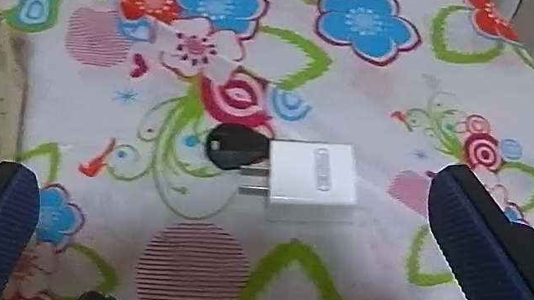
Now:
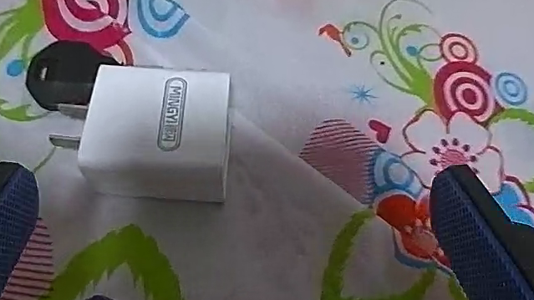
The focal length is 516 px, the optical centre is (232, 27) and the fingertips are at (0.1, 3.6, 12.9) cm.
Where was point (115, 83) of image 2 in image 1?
[283, 152]
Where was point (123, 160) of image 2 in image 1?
[295, 200]
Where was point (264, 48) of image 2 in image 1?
[359, 127]
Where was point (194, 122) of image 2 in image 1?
[336, 175]
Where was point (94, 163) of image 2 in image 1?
[279, 202]
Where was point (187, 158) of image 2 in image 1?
[333, 197]
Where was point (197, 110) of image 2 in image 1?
[336, 168]
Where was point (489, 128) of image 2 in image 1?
[497, 174]
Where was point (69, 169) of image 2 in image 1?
[252, 207]
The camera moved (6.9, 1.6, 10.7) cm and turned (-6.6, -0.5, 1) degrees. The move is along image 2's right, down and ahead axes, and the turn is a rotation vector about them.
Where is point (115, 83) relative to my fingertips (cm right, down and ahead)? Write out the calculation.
Same point in image 1: (283, 152)
Lens distortion: small
With the camera's turn undone = (283, 152) rotated by (6.6, 0.5, -1) degrees = (288, 90)
Parallax in x = 288 - 115 = 173 px
Pixels from centre = 288 - 232 = 56 px
Depth = (focal length * move right - pixels from centre * move ahead) / parallax = (516 * 6.9 - 56 * 10.7) / 173 = (3560.4 - 599.2) / 173 = 2961.2 / 173 = 17.1 cm
Right of the camera = (x - centre x) * depth / focal length = (115 - 232) * 17.1 / 516 = -3.9 cm
Down from the camera = (y - centre y) * depth / focal length = (83 - 27) * 17.1 / 516 = 1.9 cm
From the fingertips = (right, down, depth) - fingertips = (-3.9, 1.9, 17.1) - (0.1, 3.6, 12.9) = (-4.0, -1.7, 4.2) cm
Would the fingertips close on that exact spot? no
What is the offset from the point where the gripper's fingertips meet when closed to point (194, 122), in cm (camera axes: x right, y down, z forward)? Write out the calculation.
Same point in image 1: (336, 175)
Lens distortion: small
With the camera's turn undone = (336, 175) rotated by (6.6, 0.5, -1) degrees = (340, 111)
Parallax in x = 340 - 194 = 146 px
Pixels from centre = 340 - 232 = 108 px
Depth = (focal length * move right - pixels from centre * move ahead) / parallax = (516 * 6.9 - 108 * 10.7) / 146 = (3560.4 - 1155.6) / 146 = 2404.8 / 146 = 16.5 cm
Right of the camera = (x - centre x) * depth / focal length = (194 - 232) * 16.5 / 516 = -1.2 cm
Down from the camera = (y - centre y) * depth / focal length = (122 - 27) * 16.5 / 516 = 3.0 cm
From the fingertips = (right, down, depth) - fingertips = (-1.2, 3.0, 16.5) - (0.1, 3.6, 12.9) = (-1.3, -0.6, 3.6) cm
Would the fingertips close on that exact spot? no
